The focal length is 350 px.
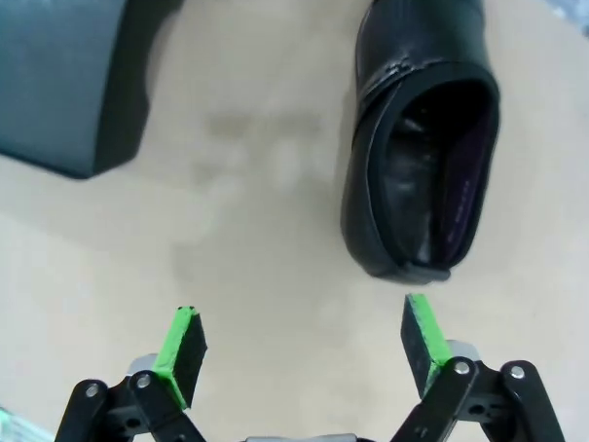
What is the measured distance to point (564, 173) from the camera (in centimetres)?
26.5

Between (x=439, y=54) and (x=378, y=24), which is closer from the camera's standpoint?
(x=439, y=54)

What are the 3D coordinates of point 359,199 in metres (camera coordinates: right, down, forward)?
(0.035, -0.012, 0.186)

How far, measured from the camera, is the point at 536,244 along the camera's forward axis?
27.2cm

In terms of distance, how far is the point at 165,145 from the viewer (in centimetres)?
24.5

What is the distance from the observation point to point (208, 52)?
0.778 feet

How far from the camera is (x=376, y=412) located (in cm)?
28.4

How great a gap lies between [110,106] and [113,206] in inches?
3.62

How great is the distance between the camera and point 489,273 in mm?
272

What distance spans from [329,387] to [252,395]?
6.6cm

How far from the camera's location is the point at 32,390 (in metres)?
0.267

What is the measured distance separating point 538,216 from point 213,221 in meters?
0.282

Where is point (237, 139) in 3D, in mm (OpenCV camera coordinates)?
(-41, -58, 248)

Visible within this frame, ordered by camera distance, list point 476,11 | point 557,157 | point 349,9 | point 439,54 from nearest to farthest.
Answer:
point 439,54, point 476,11, point 349,9, point 557,157

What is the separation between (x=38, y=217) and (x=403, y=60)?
0.299 meters

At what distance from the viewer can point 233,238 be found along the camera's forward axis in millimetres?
257

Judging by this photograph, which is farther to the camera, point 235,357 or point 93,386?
point 235,357

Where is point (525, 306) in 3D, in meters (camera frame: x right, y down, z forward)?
(0.220, 0.080, 0.279)

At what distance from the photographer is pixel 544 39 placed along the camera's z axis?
245mm

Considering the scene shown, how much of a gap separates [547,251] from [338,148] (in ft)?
0.735

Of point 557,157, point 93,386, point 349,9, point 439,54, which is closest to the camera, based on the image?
point 93,386

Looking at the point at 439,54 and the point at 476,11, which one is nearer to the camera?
the point at 439,54

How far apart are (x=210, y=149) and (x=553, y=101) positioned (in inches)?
12.18
